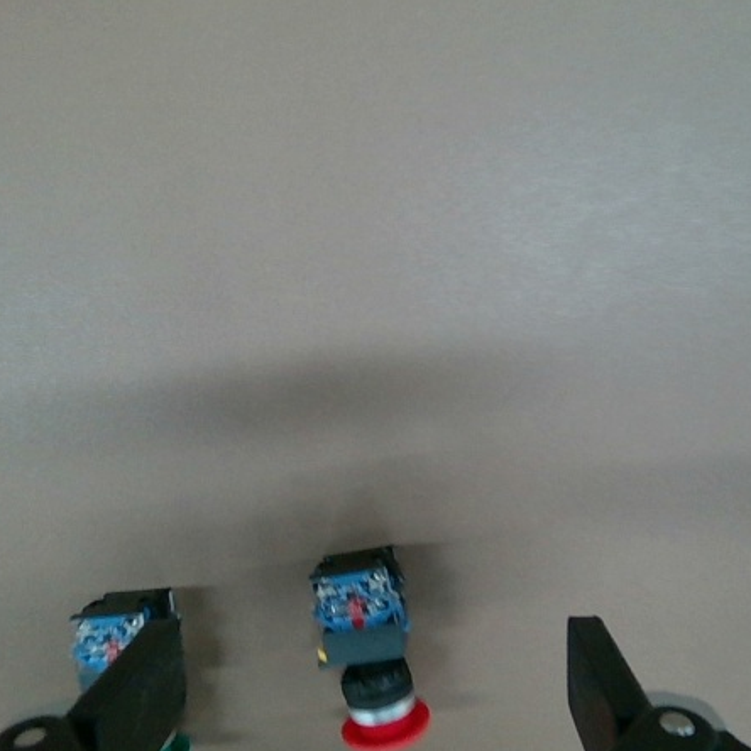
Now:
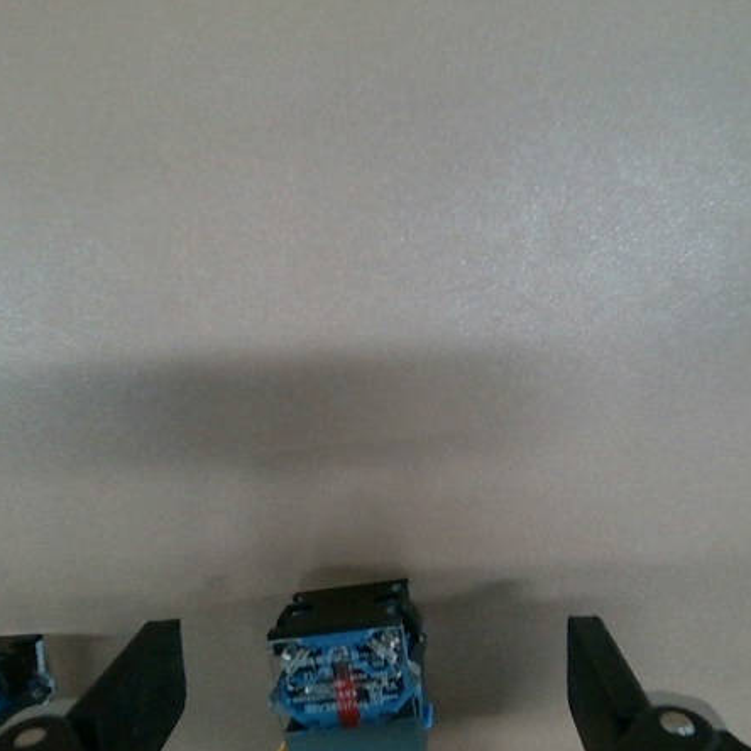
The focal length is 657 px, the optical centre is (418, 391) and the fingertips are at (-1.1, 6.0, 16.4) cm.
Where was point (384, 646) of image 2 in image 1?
[377, 583]
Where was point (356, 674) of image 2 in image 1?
[361, 599]
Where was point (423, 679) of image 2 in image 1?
[403, 604]
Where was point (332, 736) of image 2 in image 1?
[349, 635]
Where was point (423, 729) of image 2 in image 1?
[403, 630]
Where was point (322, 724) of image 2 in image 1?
[342, 629]
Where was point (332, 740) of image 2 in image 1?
[349, 637]
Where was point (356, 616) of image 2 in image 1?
[359, 566]
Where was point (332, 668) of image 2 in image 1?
[347, 596]
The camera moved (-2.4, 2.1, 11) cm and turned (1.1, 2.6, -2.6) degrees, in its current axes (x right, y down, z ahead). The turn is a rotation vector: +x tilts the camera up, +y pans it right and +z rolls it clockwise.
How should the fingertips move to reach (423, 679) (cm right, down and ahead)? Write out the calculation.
Match in image 1: (403, 604)
Lens distortion: small
Corrected for the turn = (403, 604) rotated by (-1.1, -2.6, 2.6) degrees = (363, 617)
Parallax in y = 617 − 679 = -62 px
Pixels from centre = 617 − 391 = 226 px
Depth = (focal length × move down − pixels from centre × move ahead) / parallax = (657 × 2.1 − 226 × 11) / (-62) = (1379.7 − 2486) / (-62) = -1106.3 / (-62) = 17.8 cm
Right of the camera = (x − centre x) × depth / focal length = (423 − 418) × 17.8 / 657 = 0.1 cm
Down from the camera = (y − centre y) × depth / focal length = (679 − 391) × 17.8 / 657 = 7.8 cm
From the fingertips = (right, down, depth) − fingertips = (0.1, 7.8, 17.8) − (-1.1, 6.0, 16.4) = (1.2, 1.8, 1.4) cm
Is that point where the fingertips would close? no
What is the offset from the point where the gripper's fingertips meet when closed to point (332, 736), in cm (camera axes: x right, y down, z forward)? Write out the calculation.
Match in image 1: (349, 635)
Lens distortion: small
Corrected for the turn = (349, 635) rotated by (-1.1, -2.6, 2.6) degrees = (307, 647)
Parallax in y = 647 − 736 = -89 px
Pixels from centre = 647 − 391 = 256 px
Depth = (focal length × move down − pixels from centre × move ahead) / parallax = (657 × 2.1 − 256 × 11) / (-89) = (1379.7 − 2816) / (-89) = -1436.3 / (-89) = 16.1 cm
Right of the camera = (x − centre x) × depth / focal length = (332 − 418) × 16.1 / 657 = -2.1 cm
Down from the camera = (y − centre y) × depth / focal length = (736 − 391) × 16.1 / 657 = 8.5 cm
From the fingertips = (right, down, depth) − fingertips = (-2.1, 8.5, 16.1) − (-1.1, 6.0, 16.4) = (-1.0, 2.5, -0.3) cm
Is that point where the fingertips would close? no
